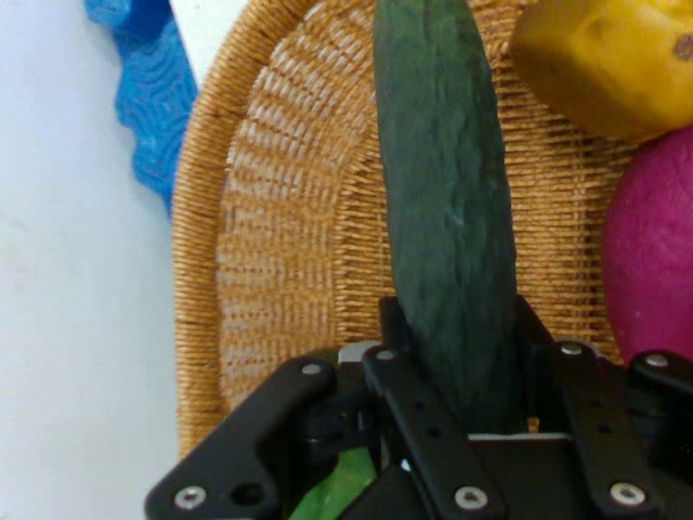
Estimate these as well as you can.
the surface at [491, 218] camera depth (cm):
16
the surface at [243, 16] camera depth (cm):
28
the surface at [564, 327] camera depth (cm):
28
